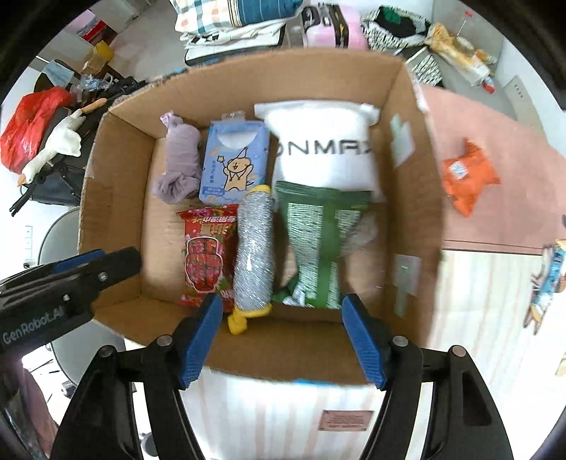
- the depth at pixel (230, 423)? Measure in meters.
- 0.256 m
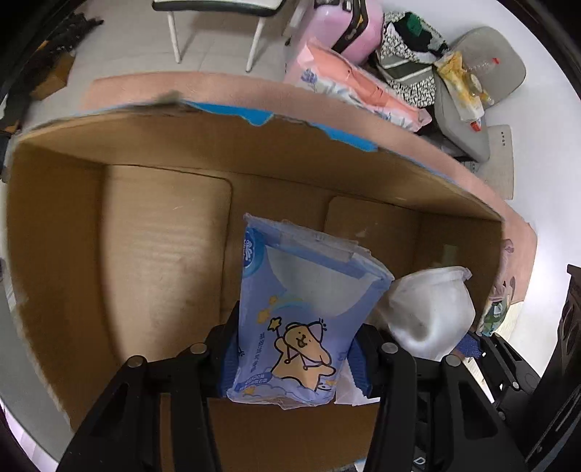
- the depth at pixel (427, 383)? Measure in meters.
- 0.063 m
